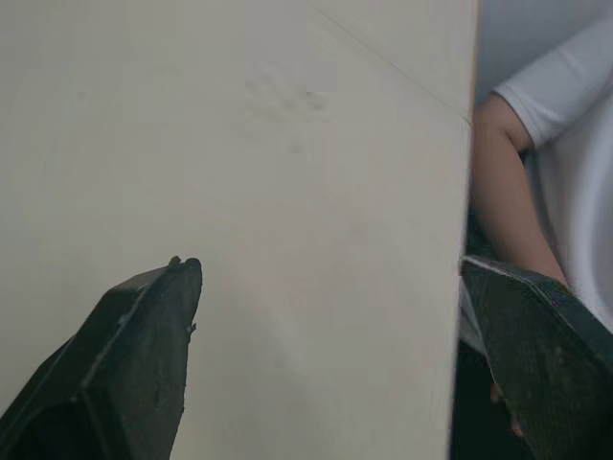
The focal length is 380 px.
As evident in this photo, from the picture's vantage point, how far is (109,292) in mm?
70

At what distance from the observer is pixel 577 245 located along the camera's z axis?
0.464 meters

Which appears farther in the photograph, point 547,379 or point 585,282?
point 585,282

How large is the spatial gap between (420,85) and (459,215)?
13.9 centimetres

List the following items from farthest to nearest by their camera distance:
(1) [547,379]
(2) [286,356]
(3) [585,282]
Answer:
(3) [585,282] > (2) [286,356] > (1) [547,379]

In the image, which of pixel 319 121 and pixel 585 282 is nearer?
pixel 319 121

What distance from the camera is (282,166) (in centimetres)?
20.7

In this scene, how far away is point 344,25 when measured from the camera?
0.328 metres

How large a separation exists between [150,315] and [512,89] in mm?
598

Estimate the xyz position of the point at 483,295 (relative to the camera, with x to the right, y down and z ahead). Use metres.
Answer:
(0.043, 0.016, 0.091)

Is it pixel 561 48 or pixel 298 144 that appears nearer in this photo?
pixel 298 144

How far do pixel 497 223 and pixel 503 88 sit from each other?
0.649ft

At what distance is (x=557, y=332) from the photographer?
0.209 ft

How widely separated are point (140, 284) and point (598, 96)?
1.955 ft

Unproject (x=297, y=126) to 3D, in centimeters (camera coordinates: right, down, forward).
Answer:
(-0.5, -6.3, 23.1)

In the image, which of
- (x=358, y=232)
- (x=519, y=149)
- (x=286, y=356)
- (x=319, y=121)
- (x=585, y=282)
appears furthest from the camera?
(x=519, y=149)

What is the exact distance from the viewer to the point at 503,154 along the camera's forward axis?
52.5cm

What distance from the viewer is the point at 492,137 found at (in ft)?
1.745

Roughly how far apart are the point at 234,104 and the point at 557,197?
0.458 m

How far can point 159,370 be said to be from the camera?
0.070 meters

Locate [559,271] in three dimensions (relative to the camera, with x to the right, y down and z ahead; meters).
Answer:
(0.318, 0.053, 0.469)

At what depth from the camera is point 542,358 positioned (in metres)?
0.068

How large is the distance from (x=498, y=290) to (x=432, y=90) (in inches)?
11.75
